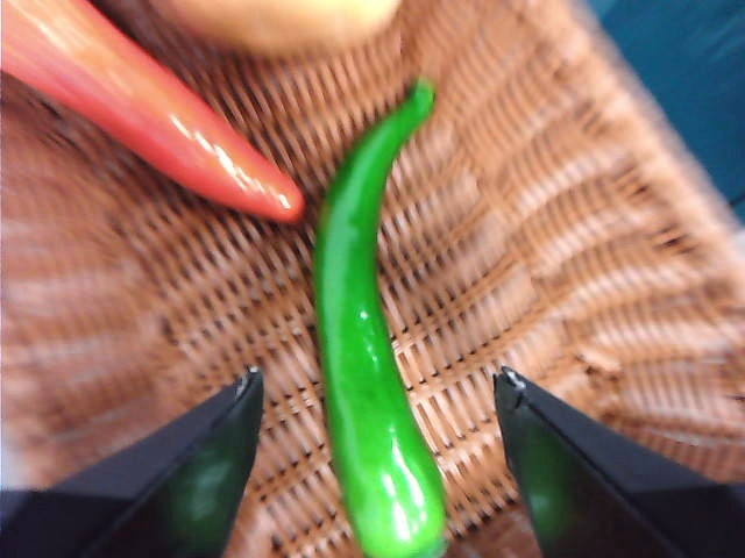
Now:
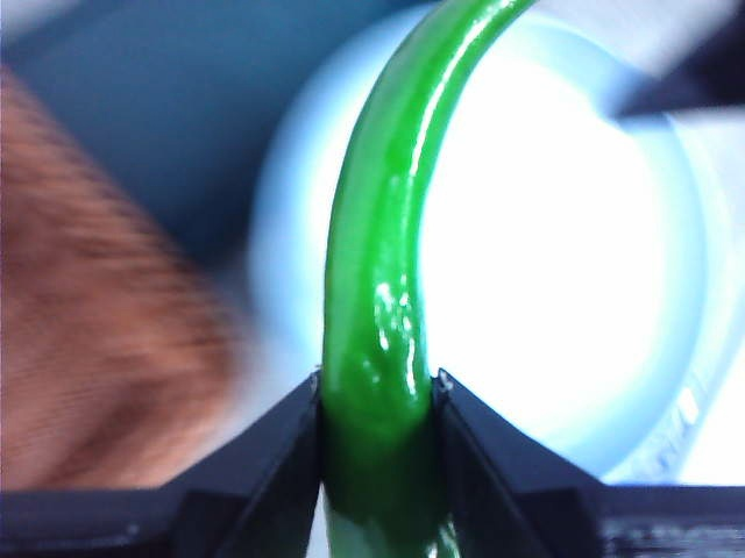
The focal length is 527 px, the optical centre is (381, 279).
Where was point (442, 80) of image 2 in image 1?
moved
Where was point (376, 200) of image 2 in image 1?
moved
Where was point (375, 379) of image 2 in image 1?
moved
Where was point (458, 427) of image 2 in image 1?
on the gripper
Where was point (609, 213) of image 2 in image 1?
out of view
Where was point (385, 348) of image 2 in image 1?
moved
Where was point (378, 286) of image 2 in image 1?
moved
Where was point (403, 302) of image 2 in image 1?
moved
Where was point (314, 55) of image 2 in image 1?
out of view
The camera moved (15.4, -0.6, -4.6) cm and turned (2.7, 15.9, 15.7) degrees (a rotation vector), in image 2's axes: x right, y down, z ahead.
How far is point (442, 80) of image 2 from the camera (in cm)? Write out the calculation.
Match in image 1: it moved, so can't triangulate
Depth ≈ 12.4 cm
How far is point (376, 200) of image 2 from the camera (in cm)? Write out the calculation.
Match in image 1: it moved, so can't triangulate
Depth ≈ 11.4 cm
